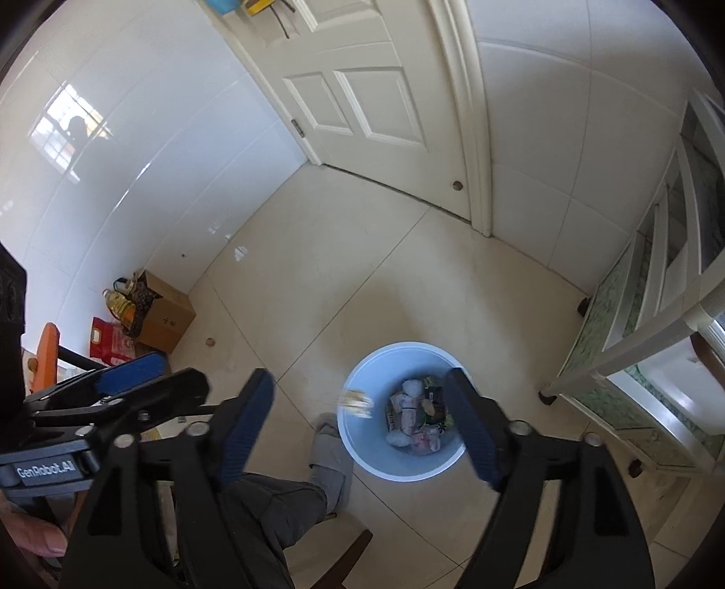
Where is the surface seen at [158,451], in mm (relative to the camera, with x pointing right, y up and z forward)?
(-63, -48, 63)

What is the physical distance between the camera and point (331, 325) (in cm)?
90.4

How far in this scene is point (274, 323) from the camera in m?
0.995

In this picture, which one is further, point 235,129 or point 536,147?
point 235,129

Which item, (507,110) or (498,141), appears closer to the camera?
(507,110)

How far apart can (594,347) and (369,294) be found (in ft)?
2.199

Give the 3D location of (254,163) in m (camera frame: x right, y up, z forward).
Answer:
(-0.496, 0.672, 1.197)

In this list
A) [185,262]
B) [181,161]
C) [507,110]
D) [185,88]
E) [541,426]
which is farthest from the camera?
[185,262]

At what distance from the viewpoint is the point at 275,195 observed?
4.393ft

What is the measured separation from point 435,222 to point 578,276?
51.5cm

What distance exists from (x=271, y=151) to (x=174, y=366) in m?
1.168

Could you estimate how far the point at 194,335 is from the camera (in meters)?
1.147

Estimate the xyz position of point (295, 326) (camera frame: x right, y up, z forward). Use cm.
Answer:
(-20.7, -9.2, 95.4)

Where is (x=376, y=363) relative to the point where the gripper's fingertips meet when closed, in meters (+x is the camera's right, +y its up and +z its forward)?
(0.041, -0.089, 0.422)

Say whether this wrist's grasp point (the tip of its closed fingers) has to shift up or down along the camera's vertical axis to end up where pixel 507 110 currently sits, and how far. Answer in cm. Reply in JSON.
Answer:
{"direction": "up", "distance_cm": 41.1}

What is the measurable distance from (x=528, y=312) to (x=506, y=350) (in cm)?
12.9

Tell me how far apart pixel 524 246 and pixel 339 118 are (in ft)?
2.529

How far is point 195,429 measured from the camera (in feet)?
0.242

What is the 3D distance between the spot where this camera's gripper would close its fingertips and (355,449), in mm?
408

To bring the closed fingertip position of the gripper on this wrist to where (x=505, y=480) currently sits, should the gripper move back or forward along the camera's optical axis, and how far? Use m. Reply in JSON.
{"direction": "back", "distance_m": 0.071}

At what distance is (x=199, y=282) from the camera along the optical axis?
1.294m

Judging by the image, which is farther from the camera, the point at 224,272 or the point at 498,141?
the point at 224,272

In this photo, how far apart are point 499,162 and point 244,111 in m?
1.104

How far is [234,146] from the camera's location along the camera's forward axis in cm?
107.1

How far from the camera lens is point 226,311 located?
1.122 m

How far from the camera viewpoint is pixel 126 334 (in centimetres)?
95.8

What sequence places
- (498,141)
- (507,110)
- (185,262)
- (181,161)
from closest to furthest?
(507,110), (498,141), (181,161), (185,262)
